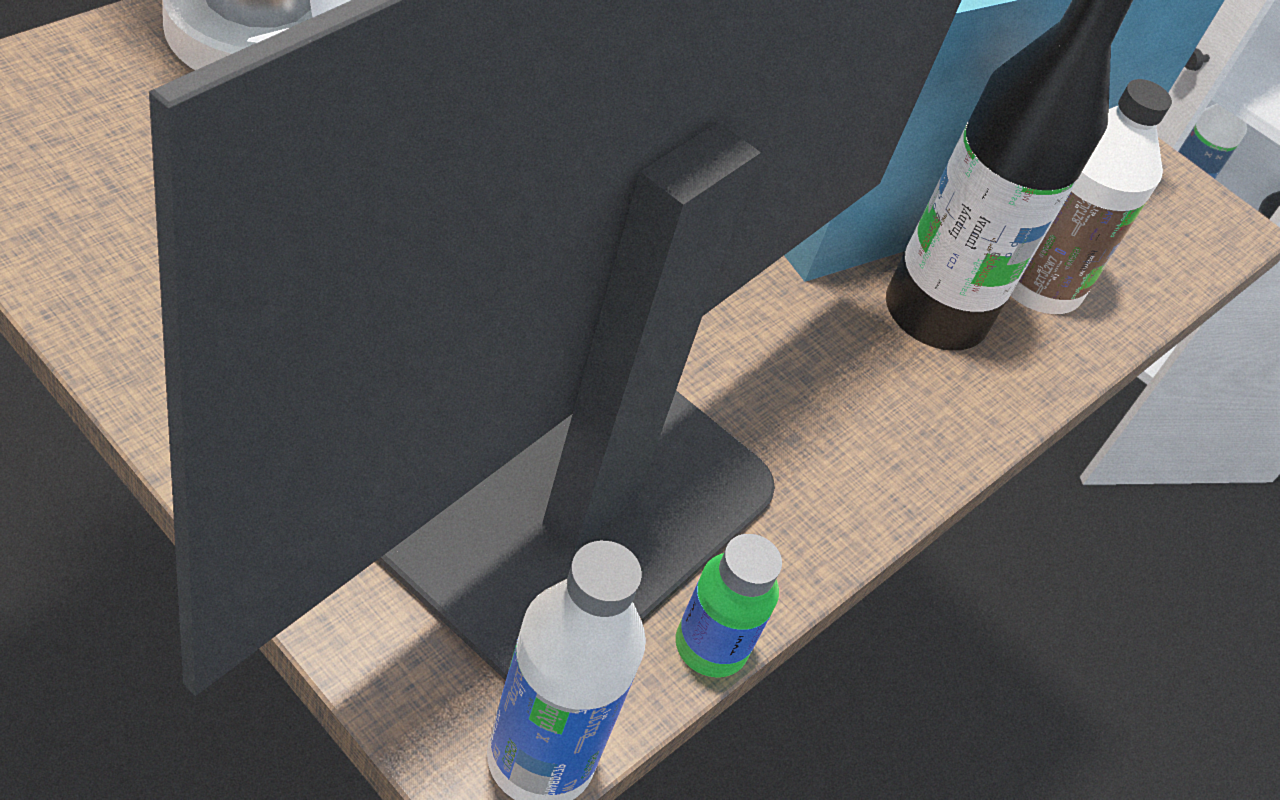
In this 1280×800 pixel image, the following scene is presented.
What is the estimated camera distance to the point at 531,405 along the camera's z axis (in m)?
0.719

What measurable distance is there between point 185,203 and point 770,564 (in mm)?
419

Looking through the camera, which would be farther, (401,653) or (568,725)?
(401,653)

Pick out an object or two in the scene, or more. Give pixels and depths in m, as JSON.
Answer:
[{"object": "bottle", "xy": [1099, 204], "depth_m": 0.976}]

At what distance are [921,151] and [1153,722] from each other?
1236 millimetres

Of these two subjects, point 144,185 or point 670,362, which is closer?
point 670,362

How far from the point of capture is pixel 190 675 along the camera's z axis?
0.622m

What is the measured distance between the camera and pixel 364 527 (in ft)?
2.155

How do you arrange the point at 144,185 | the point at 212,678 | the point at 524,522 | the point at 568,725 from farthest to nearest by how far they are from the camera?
1. the point at 144,185
2. the point at 524,522
3. the point at 568,725
4. the point at 212,678

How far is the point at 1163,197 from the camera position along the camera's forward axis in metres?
1.168

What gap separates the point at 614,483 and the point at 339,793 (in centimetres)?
98.9

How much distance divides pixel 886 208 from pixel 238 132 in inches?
25.80

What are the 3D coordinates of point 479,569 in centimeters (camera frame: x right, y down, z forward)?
(-8.8, 9.3, 81.5)

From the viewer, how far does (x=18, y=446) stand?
1854mm

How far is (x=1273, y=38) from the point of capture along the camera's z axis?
2.139m

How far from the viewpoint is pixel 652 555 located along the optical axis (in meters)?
0.844

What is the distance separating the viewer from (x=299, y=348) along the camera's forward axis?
51.5 centimetres

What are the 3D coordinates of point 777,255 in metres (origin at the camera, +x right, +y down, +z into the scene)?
(0.080, -0.084, 0.869)
